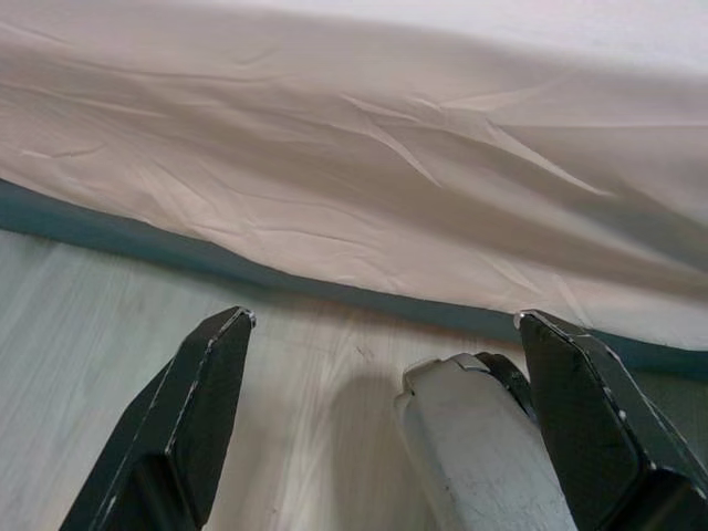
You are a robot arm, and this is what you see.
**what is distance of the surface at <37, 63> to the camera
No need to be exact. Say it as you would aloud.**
Twenty-seven centimetres

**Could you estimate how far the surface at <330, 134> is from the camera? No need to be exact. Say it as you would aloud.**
Twenty-six centimetres

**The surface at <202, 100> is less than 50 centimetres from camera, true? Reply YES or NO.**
YES

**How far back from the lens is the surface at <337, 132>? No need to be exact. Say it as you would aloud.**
Twenty-five centimetres

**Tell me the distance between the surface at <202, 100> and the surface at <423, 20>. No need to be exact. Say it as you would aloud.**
Thirteen centimetres

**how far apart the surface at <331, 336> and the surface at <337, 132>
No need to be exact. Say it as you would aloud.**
Thirty-nine centimetres

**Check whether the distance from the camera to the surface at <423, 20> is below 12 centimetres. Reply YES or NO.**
NO

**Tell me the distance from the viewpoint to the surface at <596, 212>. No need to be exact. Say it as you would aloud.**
Twenty-five centimetres

